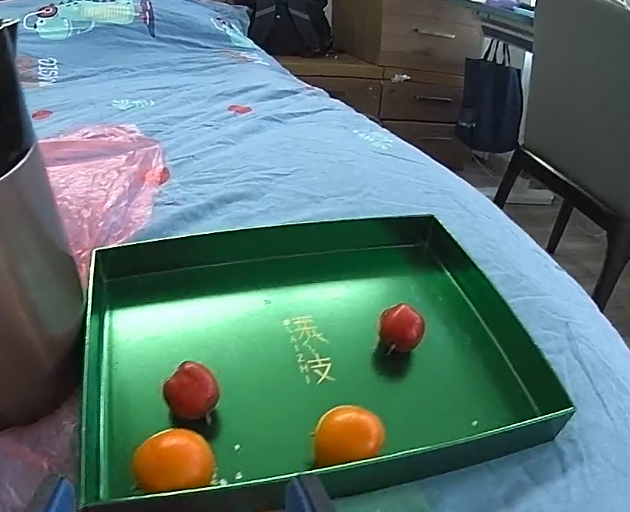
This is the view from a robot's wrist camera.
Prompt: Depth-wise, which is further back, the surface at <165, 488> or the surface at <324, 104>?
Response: surface at <324, 104>

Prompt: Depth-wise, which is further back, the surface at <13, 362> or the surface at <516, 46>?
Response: surface at <516, 46>

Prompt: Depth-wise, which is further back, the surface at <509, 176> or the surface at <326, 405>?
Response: surface at <509, 176>

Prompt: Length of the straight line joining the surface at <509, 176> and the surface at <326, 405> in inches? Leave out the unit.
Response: 43.6

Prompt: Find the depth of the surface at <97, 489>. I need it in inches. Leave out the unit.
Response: 8.2

